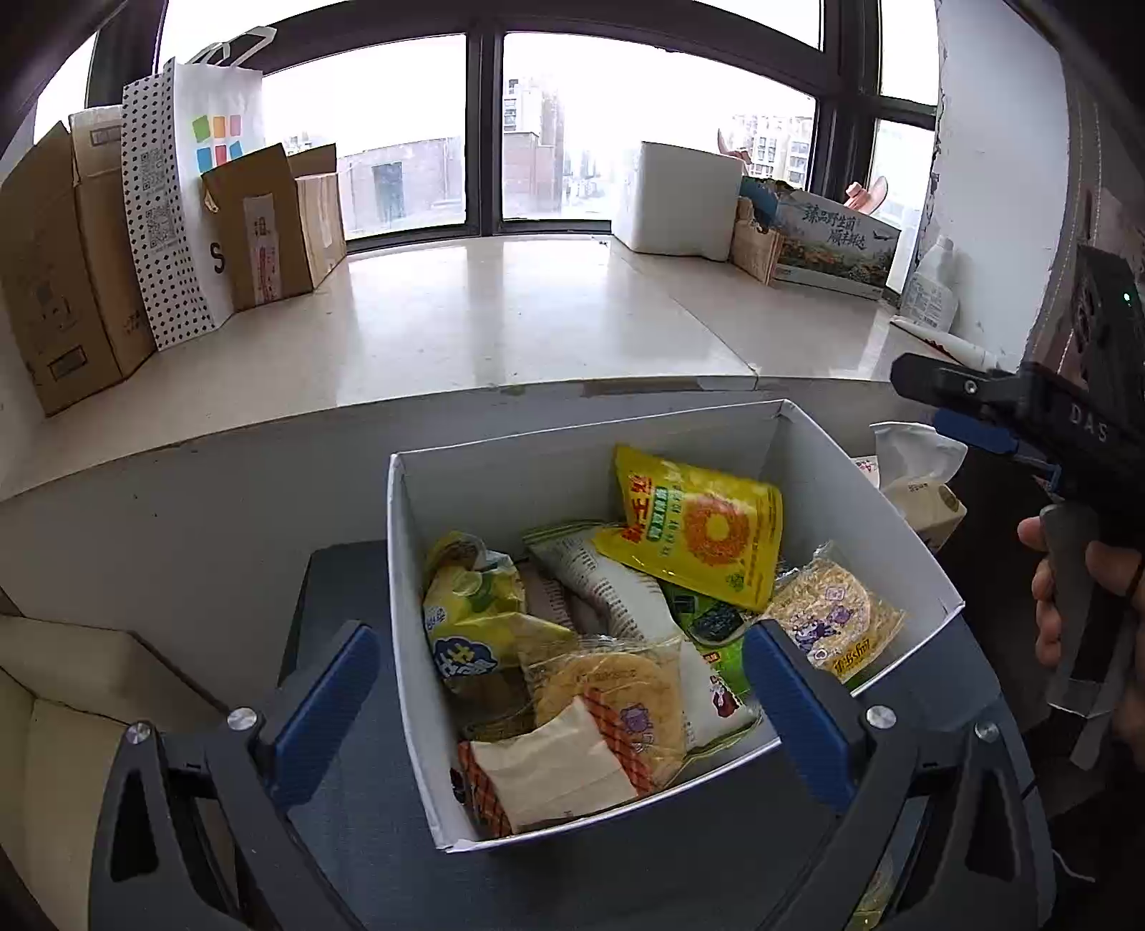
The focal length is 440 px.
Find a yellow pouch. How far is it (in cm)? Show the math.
Location: (705, 531)
Edge pixels: (677, 584), (707, 470)
Span in pixels = √((707 - 677)² + (584 - 470)²) = 118 px
Physical span ≈ 7.8 cm
Distance from the camera = focal length · physical span / span in pixels = 440 · 7.8 / 118 = 29.1 cm
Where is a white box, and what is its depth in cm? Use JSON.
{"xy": [494, 489], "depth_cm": 27.7}
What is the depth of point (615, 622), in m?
0.244
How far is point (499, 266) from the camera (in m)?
0.499
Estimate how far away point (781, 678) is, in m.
0.087
